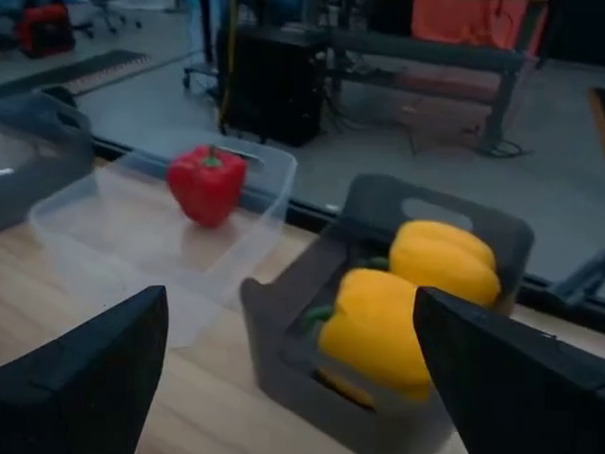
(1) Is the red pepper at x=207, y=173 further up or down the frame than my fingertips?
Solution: Up
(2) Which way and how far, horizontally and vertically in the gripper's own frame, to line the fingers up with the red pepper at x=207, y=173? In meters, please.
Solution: 0.056 m to the left and 0.031 m down
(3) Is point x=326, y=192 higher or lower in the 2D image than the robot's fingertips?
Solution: Higher
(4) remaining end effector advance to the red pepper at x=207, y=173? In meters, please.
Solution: Approximately 0.282 m
